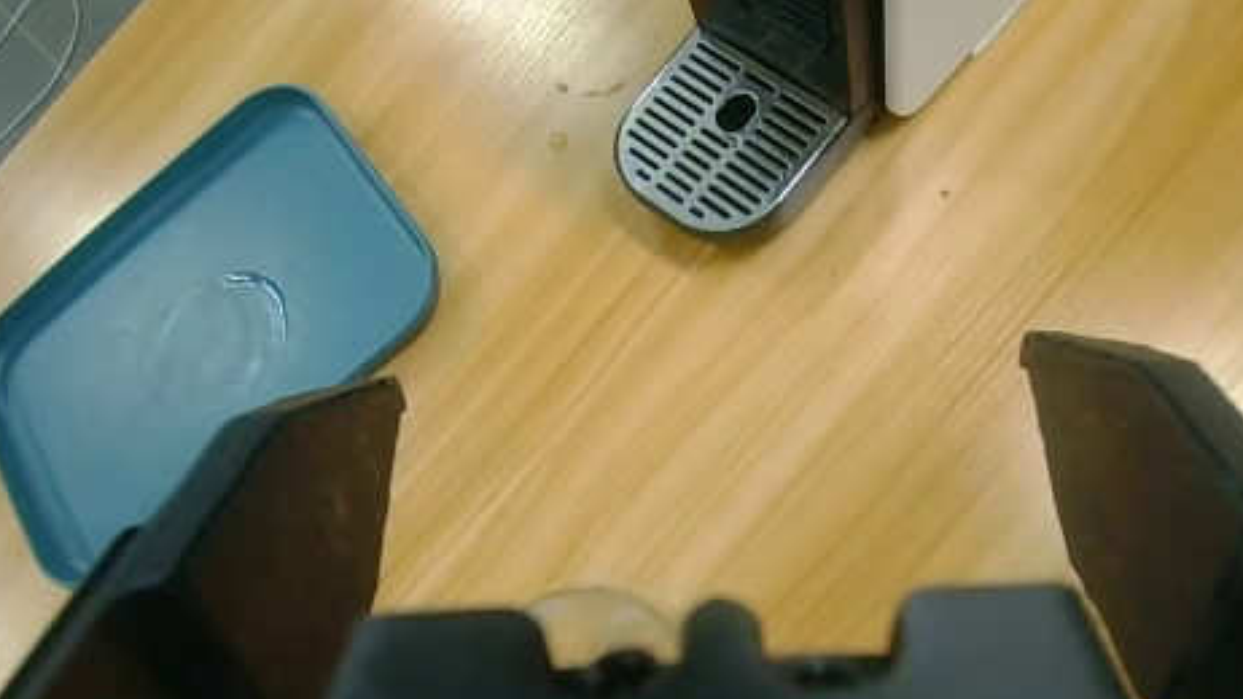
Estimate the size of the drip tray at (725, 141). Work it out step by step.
Physical span ≈ 7.6 cm
Edge pixels: (689, 229), (770, 71)
Span in the image = sqrt((770 - 689)^2 + (229 - 71)^2) = 178 px
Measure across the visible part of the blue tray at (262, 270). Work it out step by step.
Physical span ≈ 24.0 cm
Edge pixels: (1, 470), (377, 181)
Span in the image = sqrt((377 - 1)^2 + (470 - 181)^2) = 474 px
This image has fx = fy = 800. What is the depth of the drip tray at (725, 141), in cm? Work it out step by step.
Depth = focal length * physical span / span in the image = 800 * 7.6 / 178 = 34.2 cm
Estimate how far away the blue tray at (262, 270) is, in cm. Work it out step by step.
Depth = focal length * physical span / span in the image = 800 * 24.0 / 474 = 40.5 cm
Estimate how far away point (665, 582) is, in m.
0.322
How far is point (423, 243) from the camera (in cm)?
37.0
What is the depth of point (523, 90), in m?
0.389
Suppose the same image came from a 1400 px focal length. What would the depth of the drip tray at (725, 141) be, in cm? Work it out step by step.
Depth = focal length * physical span / span in the image = 1400 * 7.6 / 178 = 59.8 cm
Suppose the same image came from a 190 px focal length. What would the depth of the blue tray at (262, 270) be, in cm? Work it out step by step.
Depth = focal length * physical span / span in the image = 190 * 24.0 / 474 = 9.6 cm
